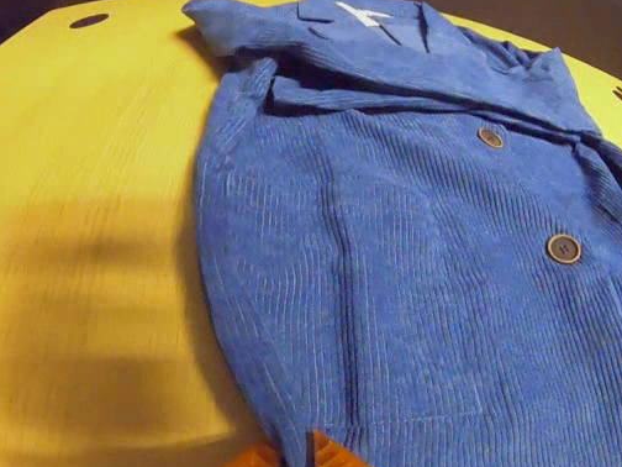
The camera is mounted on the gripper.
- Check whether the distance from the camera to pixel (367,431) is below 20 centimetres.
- yes
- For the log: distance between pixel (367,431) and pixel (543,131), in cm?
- 27.4 centimetres
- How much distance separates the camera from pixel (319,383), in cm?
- 13.8 centimetres
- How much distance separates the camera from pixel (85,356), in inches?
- 5.6 inches
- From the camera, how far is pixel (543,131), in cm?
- 26.2 centimetres
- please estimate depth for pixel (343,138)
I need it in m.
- 0.228 metres
